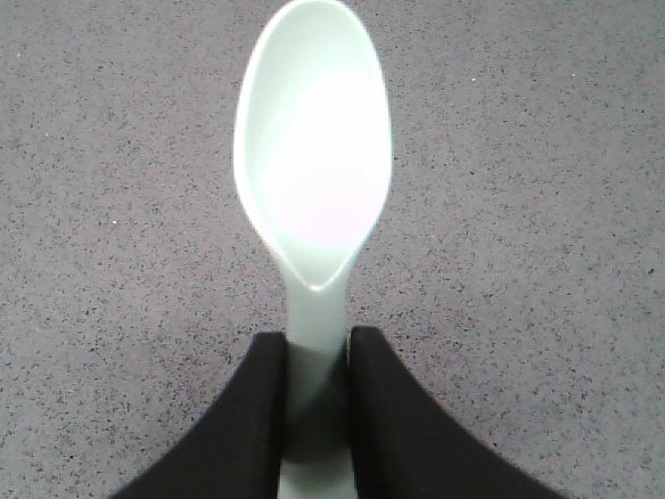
Could you estimate how far the surface at (298, 260) is from the camera in cm? Return JSON.
=> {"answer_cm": 11.8}
Estimate the distance between the camera and the surface at (97, 490). [cm] Return JSON.
=> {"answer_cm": 37.0}
If you measured from the camera, would the surface at (369, 165) or the surface at (483, 147) be closer? Return JSON.
=> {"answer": "surface at (369, 165)"}
The surface at (212, 58) is how far from the surface at (369, 165) in cm? Return JSON.
=> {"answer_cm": 44.0}
What's the distance to the surface at (84, 33) from the camera position in cm? Return JSON.
=> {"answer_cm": 52.1}
